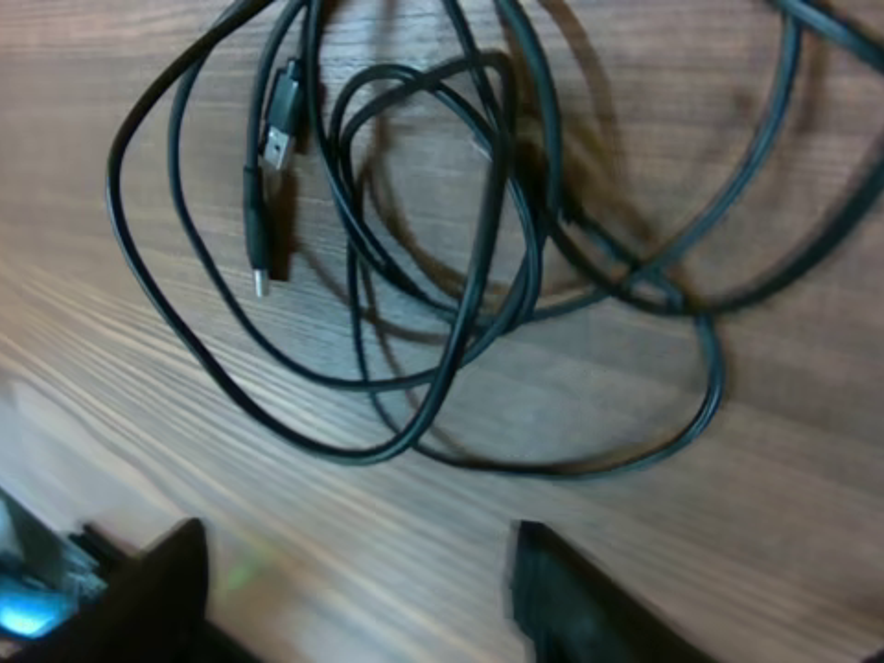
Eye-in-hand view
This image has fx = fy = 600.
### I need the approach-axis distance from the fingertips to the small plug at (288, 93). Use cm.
Around 13.6 cm.

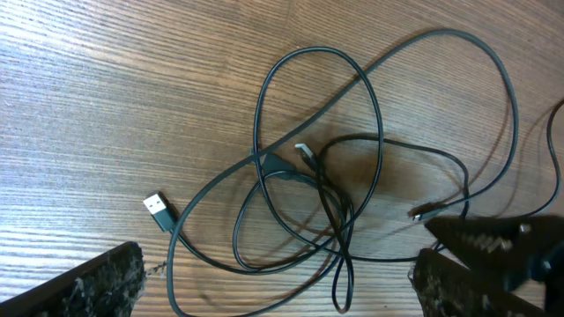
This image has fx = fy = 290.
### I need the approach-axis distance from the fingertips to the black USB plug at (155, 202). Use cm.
Around 10.5 cm.

